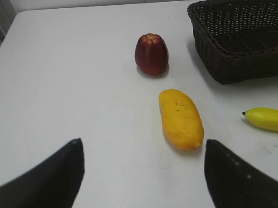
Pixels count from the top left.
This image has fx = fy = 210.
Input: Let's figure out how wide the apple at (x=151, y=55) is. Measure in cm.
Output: Roughly 7.2 cm.
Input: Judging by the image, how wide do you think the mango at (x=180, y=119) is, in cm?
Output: Something like 6.3 cm.
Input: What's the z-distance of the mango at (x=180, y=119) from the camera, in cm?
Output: Somewhere near 34.0 cm.
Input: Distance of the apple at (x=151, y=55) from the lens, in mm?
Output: Depth: 447 mm.
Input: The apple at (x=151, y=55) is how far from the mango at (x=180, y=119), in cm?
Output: About 16.7 cm apart.
